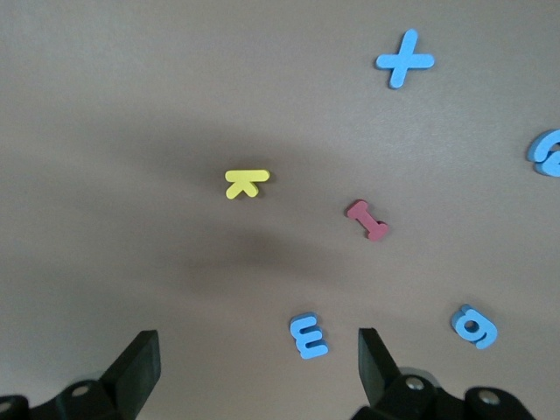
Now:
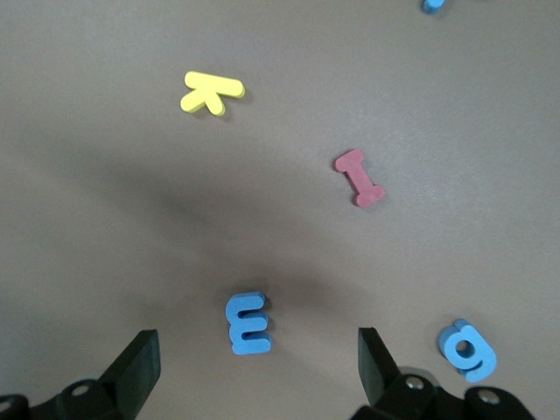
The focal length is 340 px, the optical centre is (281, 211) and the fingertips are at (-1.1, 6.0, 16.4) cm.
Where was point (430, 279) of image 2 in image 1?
[436, 280]
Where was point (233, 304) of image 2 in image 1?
[294, 325]
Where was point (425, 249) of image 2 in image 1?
[428, 260]
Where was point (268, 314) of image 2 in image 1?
[321, 327]
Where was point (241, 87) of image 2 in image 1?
[268, 174]
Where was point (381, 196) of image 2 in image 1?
[388, 231]
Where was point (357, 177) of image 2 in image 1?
[366, 221]
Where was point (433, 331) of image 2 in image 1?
[446, 316]
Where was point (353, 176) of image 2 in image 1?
[363, 220]
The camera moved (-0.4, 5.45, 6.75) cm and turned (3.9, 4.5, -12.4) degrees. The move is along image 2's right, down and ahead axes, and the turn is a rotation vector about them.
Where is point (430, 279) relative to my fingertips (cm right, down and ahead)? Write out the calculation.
Match in image 1: (436, 280)
Lens distortion: small
Corrected for the turn = (436, 280) rotated by (-3.9, -4.5, 12.4) degrees = (387, 331)
Shift in y = 331 - 279 = 52 px
Pixels from centre = 331 - 211 = 120 px
Depth = (focal length · move down - pixels from centre · move ahead) / shift = (340 · 5.45 - 120 · 6.75) / 52 = (1853 - 810) / 52 = 1043 / 52 = 20.1 cm
Right of the camera = (x - centre x) · depth / focal length = (430 - 281) · 20.1 / 340 = 8.8 cm
Down from the camera = (y - centre y) · depth / focal length = (279 - 211) · 20.1 / 340 = 4.0 cm
Offset = (right, down, depth) - fingertips = (8.8, 4.0, 20.1) - (-1.1, 6.0, 16.4) = (9.9, -2.0, 3.7) cm
Is that point where the fingertips would close? no
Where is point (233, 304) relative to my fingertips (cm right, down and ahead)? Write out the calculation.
Match in image 1: (294, 325)
Lens distortion: small
Corrected for the turn = (294, 325) rotated by (-3.9, -4.5, 12.4) degrees = (239, 349)
Shift in y = 349 - 304 = 45 px
Pixels from centre = 349 - 211 = 138 px
Depth = (focal length · move down - pixels from centre · move ahead) / shift = (340 · 5.45 - 138 · 6.75) / 45 = (1853 - 931.5) / 45 = 921.5 / 45 = 20.5 cm
Right of the camera = (x - centre x) · depth / focal length = (233 - 281) · 20.5 / 340 = -2.9 cm
Down from the camera = (y - centre y) · depth / focal length = (304 - 211) · 20.5 / 340 = 5.6 cm
Offset = (right, down, depth) - fingertips = (-2.9, 5.6, 20.5) - (-1.1, 6.0, 16.4) = (-1.8, -0.4, 4.1) cm
Is that point where the fingertips would close? no
